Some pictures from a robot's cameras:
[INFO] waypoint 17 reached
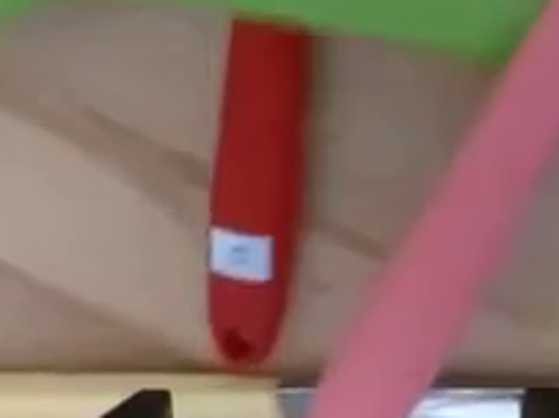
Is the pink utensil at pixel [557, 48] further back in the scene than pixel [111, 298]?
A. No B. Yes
A.
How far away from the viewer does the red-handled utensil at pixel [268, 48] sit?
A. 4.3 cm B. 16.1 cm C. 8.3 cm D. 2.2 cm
B.
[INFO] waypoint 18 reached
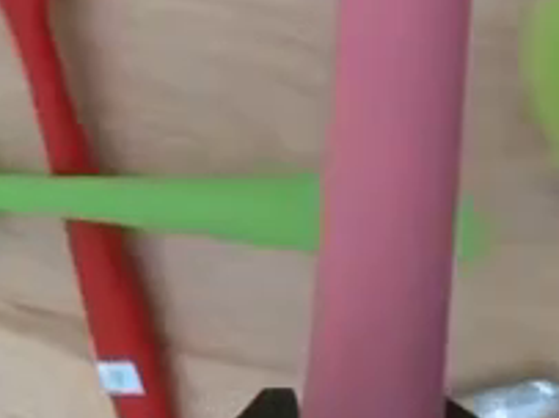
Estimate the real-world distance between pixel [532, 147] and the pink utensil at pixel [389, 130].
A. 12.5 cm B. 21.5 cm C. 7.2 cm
A.
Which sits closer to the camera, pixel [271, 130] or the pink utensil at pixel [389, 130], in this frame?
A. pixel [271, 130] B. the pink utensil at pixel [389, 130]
B.
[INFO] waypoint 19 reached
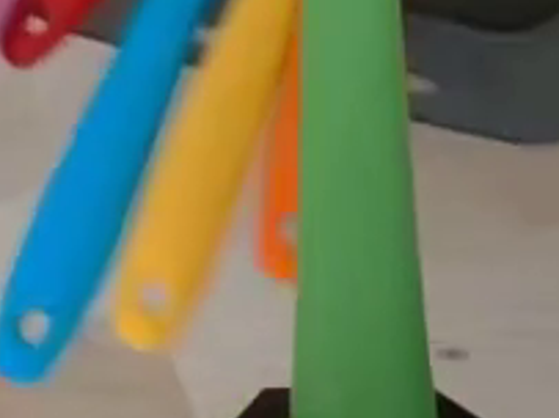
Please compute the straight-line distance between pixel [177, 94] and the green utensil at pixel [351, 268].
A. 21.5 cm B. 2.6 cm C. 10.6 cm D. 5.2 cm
C.
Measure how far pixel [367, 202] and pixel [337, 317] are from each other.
1.3 cm.
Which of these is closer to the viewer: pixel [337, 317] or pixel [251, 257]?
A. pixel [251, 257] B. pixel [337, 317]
B.
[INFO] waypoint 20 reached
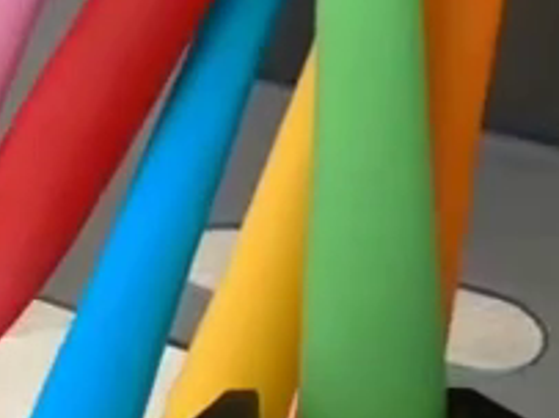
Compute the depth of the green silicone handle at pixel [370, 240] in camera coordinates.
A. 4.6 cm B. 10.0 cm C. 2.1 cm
B.
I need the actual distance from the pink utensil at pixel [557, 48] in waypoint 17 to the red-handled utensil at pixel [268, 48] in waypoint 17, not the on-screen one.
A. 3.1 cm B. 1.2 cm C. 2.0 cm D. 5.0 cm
D.
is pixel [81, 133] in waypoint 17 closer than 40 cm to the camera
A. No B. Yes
B.
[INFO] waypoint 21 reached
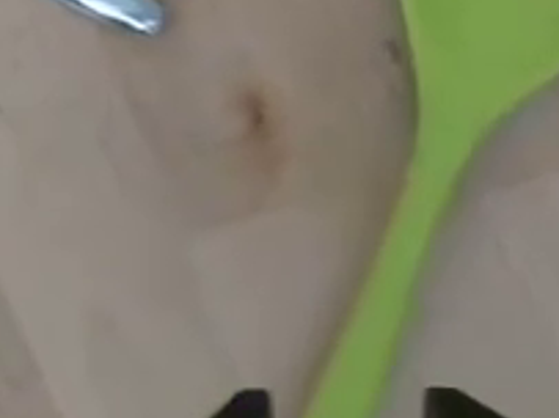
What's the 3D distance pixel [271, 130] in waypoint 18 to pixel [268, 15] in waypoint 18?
2.7 cm.
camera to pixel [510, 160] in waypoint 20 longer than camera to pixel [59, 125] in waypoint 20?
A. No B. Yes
B.
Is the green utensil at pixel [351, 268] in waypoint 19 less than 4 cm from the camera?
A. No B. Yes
A.
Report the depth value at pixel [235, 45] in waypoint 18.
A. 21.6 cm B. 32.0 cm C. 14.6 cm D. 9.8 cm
A.
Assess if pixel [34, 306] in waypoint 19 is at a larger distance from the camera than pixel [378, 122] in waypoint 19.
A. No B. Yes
B.
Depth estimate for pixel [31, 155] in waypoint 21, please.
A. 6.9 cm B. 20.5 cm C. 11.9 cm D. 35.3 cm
B.
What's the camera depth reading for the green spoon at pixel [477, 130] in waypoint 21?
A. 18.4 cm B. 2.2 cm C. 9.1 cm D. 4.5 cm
A.
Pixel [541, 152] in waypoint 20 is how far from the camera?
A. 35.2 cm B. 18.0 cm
B.
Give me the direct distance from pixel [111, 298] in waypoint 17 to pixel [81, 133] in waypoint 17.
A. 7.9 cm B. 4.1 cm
B.
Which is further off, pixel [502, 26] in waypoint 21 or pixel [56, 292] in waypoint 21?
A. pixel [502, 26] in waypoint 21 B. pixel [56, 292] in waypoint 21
B.
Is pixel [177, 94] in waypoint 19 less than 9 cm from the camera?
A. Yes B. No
B.
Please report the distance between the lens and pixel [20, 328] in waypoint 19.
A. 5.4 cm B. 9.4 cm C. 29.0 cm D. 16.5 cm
D.
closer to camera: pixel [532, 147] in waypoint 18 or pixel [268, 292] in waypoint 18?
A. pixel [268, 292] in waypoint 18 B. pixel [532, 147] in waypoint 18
B.
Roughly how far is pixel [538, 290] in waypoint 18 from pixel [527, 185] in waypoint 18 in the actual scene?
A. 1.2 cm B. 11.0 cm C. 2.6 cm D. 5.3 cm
C.
